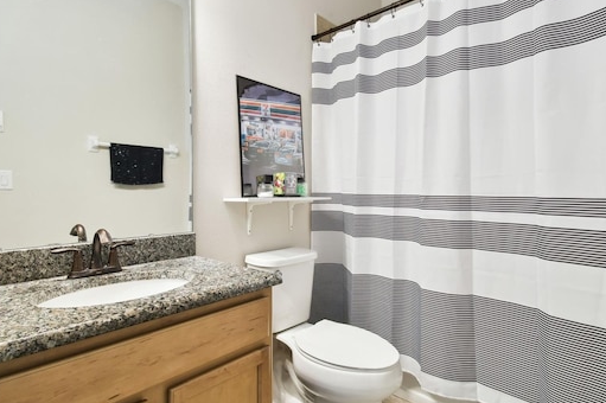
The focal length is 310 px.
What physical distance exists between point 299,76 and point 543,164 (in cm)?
133

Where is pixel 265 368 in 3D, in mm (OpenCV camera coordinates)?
(-123, 544, 1026)

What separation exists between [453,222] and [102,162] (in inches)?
58.5

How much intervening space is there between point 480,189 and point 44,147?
5.57 feet

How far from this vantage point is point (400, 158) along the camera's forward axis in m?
1.67

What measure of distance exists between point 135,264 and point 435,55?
1.64 metres

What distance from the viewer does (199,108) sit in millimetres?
1435

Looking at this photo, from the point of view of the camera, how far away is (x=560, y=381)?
46.9 inches

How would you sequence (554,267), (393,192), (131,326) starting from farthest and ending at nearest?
(393,192), (554,267), (131,326)

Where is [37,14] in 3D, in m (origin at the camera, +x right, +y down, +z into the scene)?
(-0.87, -0.61, 1.03)

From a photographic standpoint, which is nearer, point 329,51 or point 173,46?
point 173,46

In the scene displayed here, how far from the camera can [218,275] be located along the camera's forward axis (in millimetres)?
1032

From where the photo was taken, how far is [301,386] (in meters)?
1.44

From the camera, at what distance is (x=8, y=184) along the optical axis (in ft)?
3.21

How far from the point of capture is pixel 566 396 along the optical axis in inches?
46.4

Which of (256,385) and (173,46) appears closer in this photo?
(256,385)

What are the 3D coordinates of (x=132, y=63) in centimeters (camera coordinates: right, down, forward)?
(-68, -55, 125)

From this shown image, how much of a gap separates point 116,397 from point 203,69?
1.28 meters

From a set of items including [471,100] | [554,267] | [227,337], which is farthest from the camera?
[471,100]

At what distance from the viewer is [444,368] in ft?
4.82

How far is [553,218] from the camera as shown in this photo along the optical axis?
1193 millimetres

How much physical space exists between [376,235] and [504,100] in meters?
0.87

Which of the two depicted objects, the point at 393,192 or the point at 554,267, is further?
the point at 393,192
